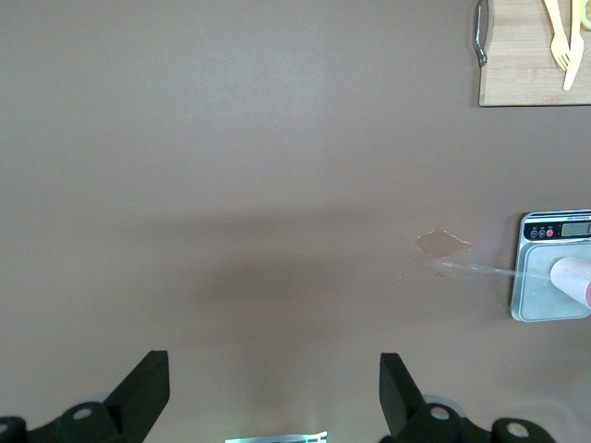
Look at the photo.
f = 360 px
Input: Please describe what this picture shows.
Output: The picture shows a mostly bare, smooth surface with a digital scale and a pale cup lying on it at the right, a small spill beside them, a wooden board with utensils in the upper right corner, and dark gripper fingers at the bottom.
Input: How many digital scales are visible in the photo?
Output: There is one digital scale visible.
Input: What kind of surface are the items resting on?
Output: A smooth, greyish-brown surface.
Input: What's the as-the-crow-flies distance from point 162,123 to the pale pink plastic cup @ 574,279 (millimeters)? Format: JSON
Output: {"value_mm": 687}
